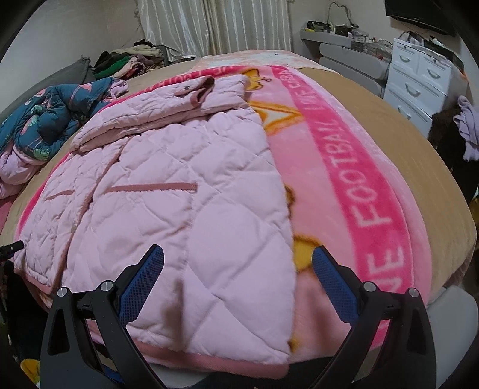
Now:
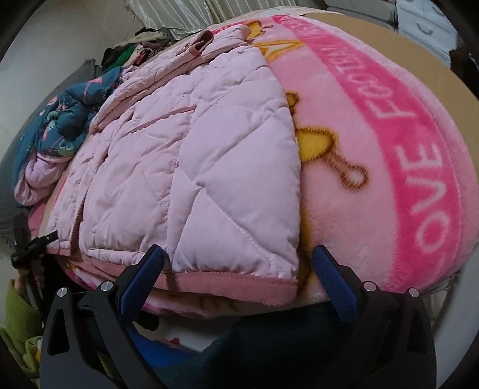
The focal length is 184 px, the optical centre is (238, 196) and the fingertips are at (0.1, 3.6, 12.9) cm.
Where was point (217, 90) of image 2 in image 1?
[221, 173]
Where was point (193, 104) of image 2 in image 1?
[193, 181]
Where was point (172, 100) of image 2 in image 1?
[169, 161]
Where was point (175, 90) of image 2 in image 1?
[171, 146]
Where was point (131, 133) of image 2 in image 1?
[124, 191]
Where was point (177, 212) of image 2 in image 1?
[195, 314]
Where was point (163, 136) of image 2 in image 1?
[166, 220]
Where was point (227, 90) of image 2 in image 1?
[230, 176]
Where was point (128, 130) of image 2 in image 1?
[118, 181]
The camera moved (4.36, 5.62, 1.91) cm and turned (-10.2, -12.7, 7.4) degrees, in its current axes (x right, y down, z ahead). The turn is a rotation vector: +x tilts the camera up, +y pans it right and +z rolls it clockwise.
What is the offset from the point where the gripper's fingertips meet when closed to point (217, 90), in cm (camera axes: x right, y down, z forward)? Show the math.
Same point in image 1: (221, 173)
Lens distortion: too large to triangulate
Depth ~ 18.2 cm
Right of the camera ~ -2.4 cm
Down from the camera ~ -12.1 cm
From the fingertips = (right, down, depth) - fingertips = (-2.4, -12.1, 18.2) - (0.1, 3.6, 12.9) = (-2.5, -15.7, 5.3) cm
Between the fingers? no
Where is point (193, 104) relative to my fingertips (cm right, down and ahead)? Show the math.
Same point in image 1: (193, 181)
Lens distortion: too large to triangulate
Depth ~ 18.7 cm
Right of the camera ~ -5.0 cm
Down from the camera ~ -10.5 cm
From the fingertips = (right, down, depth) - fingertips = (-5.0, -10.5, 18.7) - (0.1, 3.6, 12.9) = (-5.1, -14.1, 5.8) cm
Between the fingers? no
